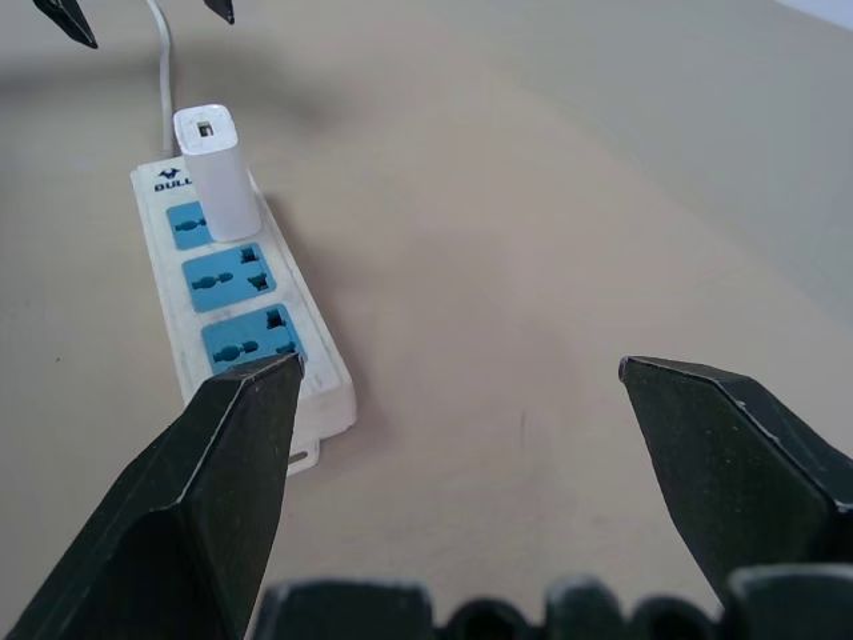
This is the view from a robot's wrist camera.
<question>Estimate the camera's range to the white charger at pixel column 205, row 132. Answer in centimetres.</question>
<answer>23.2 centimetres.</answer>
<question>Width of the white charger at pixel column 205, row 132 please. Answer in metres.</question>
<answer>0.023 metres.</answer>
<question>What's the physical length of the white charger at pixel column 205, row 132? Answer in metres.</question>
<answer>0.062 metres.</answer>
